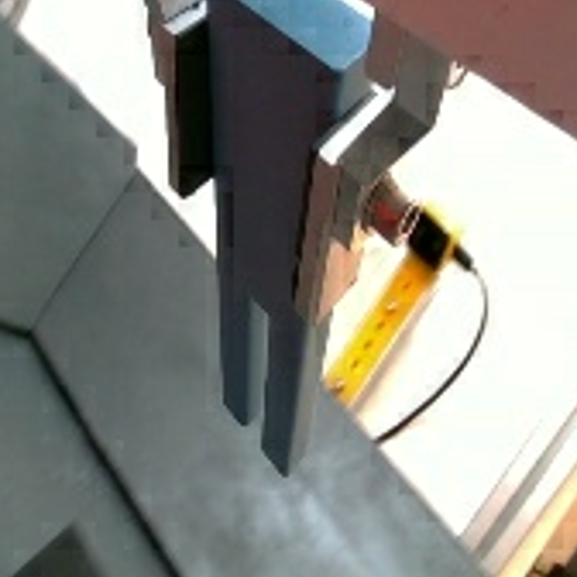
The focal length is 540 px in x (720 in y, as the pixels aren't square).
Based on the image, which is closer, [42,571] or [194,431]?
[42,571]

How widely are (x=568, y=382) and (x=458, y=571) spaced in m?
0.180

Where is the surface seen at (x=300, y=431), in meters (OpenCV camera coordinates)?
(0.004, 0.041, 0.204)

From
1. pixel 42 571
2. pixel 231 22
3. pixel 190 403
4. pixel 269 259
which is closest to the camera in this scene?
pixel 231 22

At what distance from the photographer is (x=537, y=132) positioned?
2.018 feet

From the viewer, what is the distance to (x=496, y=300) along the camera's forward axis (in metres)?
0.584

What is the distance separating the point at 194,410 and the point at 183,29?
36.2 centimetres

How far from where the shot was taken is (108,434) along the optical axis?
429 millimetres

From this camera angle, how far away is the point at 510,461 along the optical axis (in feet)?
1.776

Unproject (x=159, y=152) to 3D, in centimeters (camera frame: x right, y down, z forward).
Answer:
(-19.8, -15.6, 81.7)

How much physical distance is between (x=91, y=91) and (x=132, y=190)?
0.338 m

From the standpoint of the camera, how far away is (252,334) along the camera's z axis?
7.85 inches

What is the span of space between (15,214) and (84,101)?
0.139 meters

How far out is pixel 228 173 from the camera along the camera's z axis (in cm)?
15.2

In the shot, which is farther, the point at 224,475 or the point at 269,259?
the point at 224,475

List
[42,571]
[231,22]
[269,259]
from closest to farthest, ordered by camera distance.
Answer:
[231,22], [269,259], [42,571]

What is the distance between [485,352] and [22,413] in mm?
446

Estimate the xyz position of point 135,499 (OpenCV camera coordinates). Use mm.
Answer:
(-119, 124, 403)

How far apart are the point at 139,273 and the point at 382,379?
27.9 centimetres

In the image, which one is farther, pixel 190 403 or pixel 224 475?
pixel 190 403

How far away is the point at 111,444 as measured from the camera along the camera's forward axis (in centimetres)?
42.5

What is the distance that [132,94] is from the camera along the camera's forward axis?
84.3cm

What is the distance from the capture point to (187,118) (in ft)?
0.464
